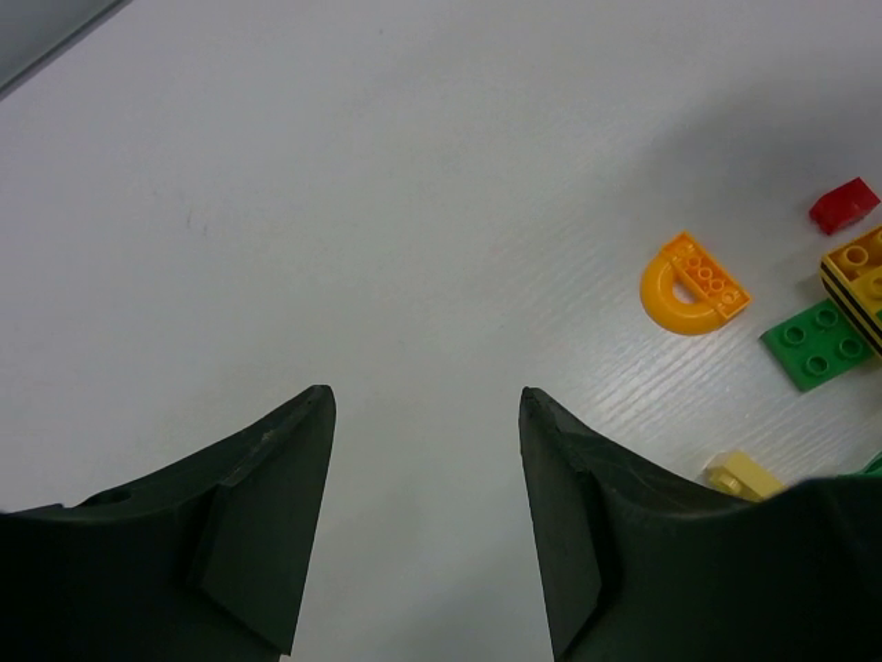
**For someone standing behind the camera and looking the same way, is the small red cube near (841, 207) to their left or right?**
Right

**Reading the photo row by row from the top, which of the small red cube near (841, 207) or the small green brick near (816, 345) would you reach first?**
The small red cube

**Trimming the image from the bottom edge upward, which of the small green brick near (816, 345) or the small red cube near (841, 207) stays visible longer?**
The small red cube

